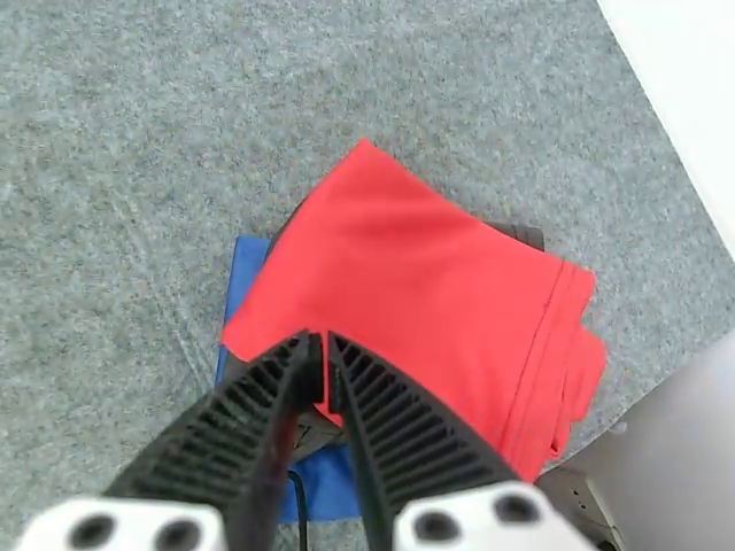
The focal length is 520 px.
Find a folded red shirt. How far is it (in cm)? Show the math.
Position in the image: (438, 299)
Endpoints: (280, 236), (585, 414)
Apparent size = √((585 - 280)² + (414 - 236)²) = 353 px
True size ≈ 18.5 cm
Distance = focal length · true size / apparent size = 520 · 18.5 / 353 = 27.3 cm
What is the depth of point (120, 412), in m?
0.284
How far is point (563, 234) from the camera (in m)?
0.372
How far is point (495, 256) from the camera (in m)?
0.283
